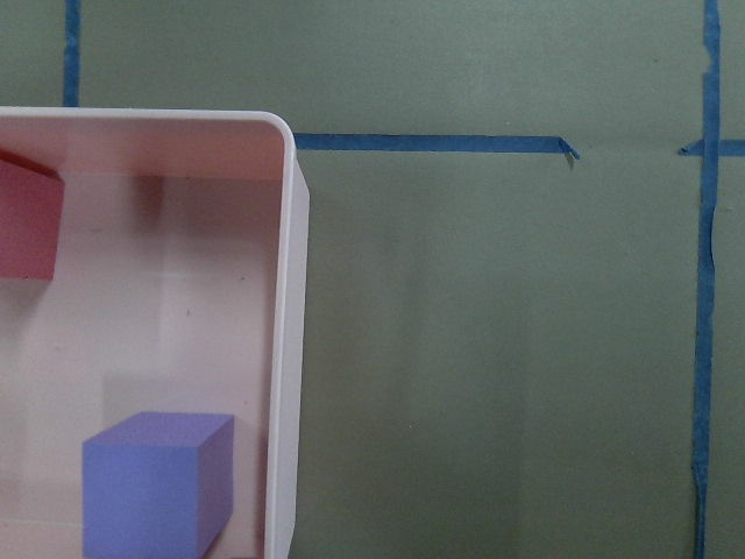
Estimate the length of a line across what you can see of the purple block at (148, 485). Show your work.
Real size ≈ 8.4 cm
Edges: (83, 485), (233, 485)
Size in the image = 233 − 83 = 150 px
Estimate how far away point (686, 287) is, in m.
0.327
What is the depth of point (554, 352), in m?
0.330
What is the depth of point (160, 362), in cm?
33.7
